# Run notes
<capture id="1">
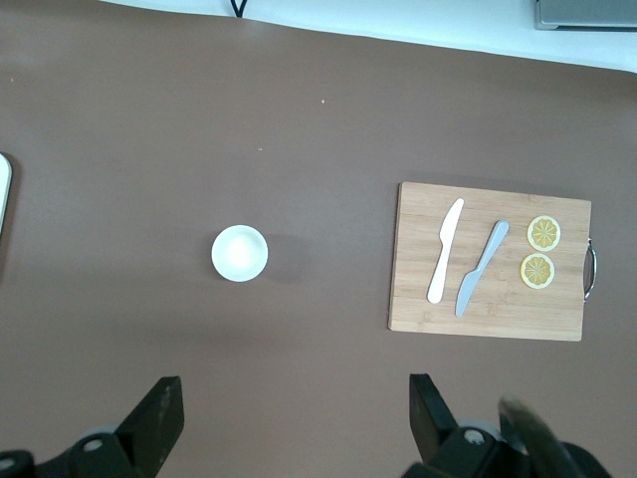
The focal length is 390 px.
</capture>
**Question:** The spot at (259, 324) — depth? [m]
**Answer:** 0.605 metres

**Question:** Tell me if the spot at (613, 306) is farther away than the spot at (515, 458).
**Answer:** Yes

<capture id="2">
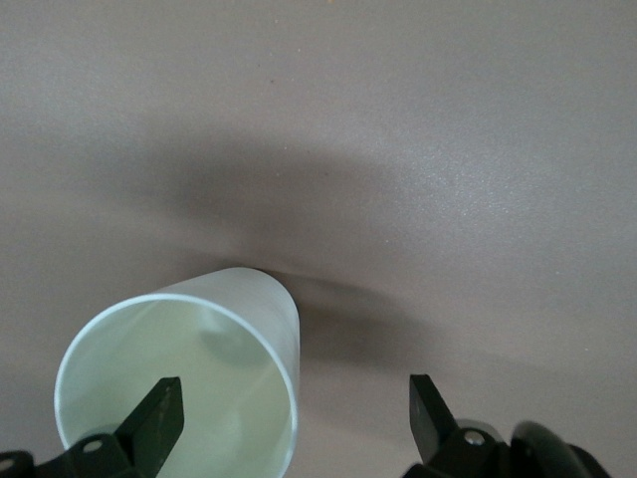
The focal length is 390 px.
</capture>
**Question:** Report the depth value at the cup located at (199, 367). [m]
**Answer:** 0.183 metres

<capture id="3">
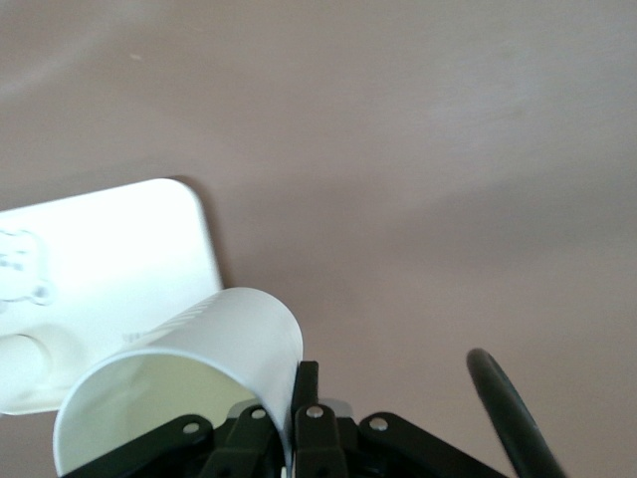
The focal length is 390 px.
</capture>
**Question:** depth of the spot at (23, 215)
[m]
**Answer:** 0.390 metres

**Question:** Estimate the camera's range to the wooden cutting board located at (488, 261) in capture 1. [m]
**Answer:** 0.629 metres

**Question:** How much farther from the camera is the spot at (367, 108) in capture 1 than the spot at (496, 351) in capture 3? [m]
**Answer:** 0.266 metres

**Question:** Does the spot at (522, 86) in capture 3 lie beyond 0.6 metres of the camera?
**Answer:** No

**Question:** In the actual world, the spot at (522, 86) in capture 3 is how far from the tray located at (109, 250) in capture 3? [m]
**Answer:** 0.407 metres

